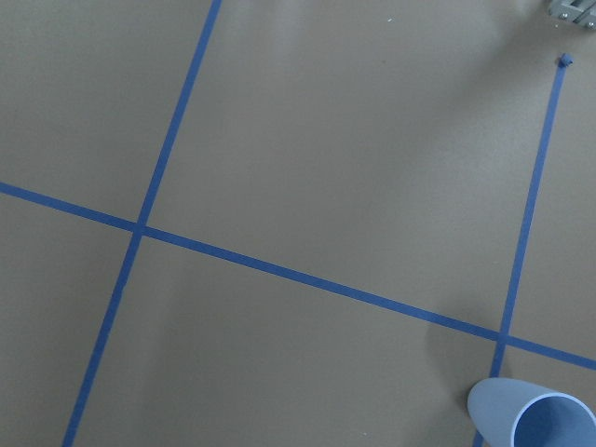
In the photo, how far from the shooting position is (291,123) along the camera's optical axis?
0.474 meters

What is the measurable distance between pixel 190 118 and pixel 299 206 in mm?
151

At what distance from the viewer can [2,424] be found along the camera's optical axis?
1.399 feet

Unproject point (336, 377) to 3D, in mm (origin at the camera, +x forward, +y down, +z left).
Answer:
(448, 157, -40)

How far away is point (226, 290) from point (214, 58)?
0.253 m

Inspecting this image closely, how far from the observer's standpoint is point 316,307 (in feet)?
1.491

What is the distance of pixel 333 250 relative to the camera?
46.2 cm

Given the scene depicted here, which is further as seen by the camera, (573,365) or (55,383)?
(573,365)

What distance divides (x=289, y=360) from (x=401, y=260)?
15.9cm

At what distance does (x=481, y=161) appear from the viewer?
481 mm

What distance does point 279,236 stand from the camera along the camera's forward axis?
46.0 centimetres

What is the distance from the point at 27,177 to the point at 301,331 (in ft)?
1.079

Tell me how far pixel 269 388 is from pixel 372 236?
19.1 centimetres

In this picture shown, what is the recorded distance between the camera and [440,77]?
488 millimetres

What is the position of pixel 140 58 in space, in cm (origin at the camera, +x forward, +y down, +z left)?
(47.2, -18.3, 17.2)

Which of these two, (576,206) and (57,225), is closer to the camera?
(57,225)

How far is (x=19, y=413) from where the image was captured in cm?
42.8

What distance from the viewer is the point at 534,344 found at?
0.463 m

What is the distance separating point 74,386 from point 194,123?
296mm

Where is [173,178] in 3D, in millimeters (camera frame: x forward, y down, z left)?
(461, -51, 133)
